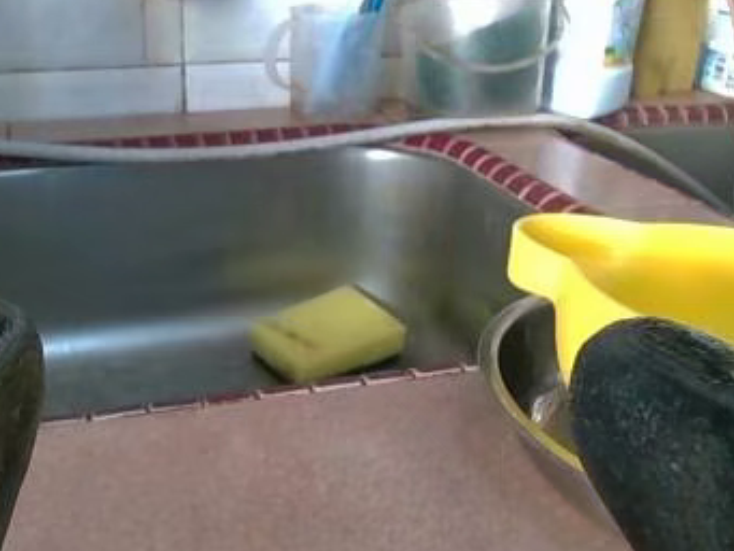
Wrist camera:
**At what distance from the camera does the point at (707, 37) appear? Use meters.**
Close to 0.797 m.

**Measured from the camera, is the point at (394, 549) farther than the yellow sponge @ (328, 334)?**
no

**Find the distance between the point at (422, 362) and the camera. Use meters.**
It's roughly 0.631 m from the lens.

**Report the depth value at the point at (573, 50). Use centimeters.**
The point at (573, 50) sits about 67.6 cm away.

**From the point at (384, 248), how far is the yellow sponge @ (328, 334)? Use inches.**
About 3.2 in apart.

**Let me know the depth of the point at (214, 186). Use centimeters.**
About 60.1 cm.

